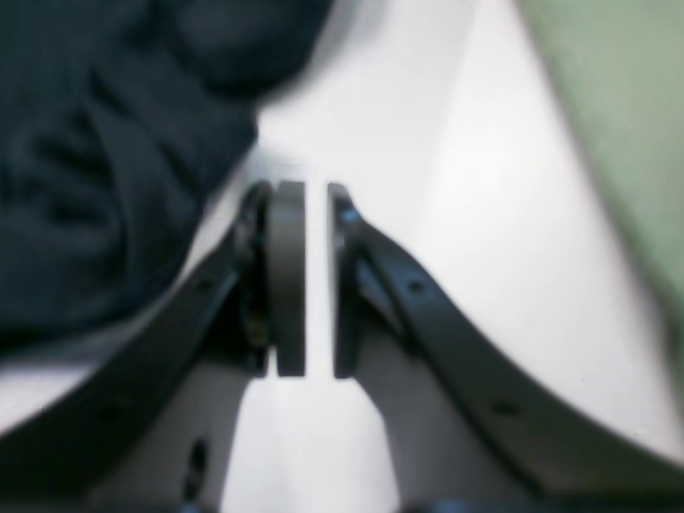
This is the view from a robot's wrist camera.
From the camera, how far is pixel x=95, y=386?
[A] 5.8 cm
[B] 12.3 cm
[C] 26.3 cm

A

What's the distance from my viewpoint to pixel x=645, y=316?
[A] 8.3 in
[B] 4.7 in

A

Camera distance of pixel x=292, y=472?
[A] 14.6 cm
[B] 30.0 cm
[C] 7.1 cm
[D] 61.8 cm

A

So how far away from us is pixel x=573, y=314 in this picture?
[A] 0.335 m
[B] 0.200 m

B

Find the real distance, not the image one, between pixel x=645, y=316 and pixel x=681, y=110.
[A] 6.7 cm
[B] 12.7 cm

B

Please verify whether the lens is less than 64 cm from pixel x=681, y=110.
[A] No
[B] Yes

B

